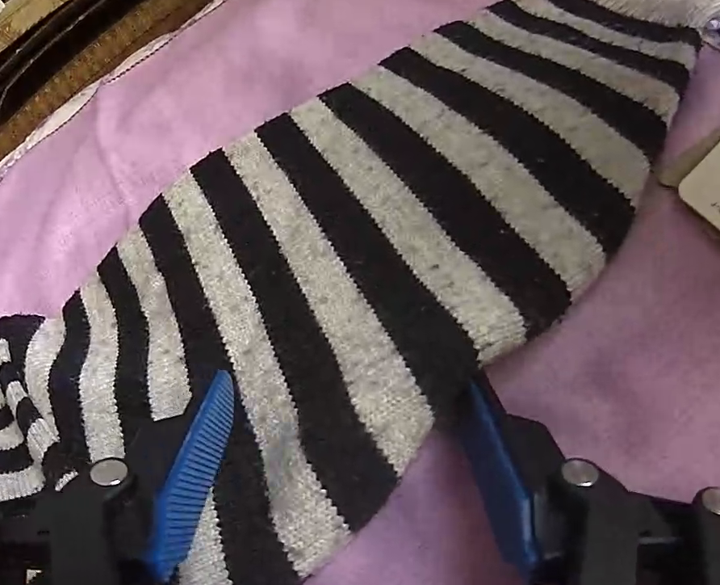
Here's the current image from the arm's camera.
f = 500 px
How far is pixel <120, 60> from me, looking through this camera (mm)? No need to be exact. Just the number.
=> 382
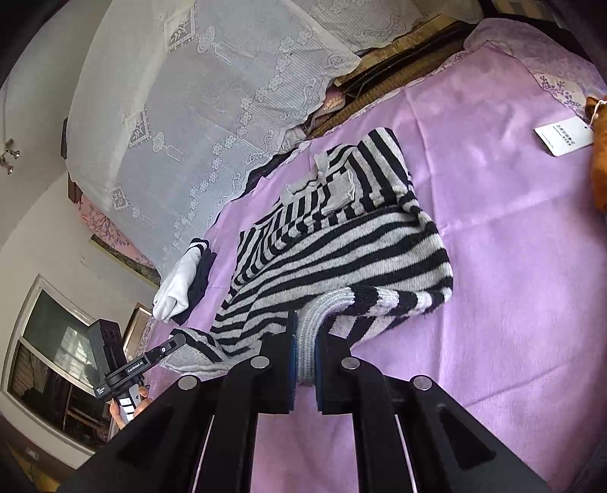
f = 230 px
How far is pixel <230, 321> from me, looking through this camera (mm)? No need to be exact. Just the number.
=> 390
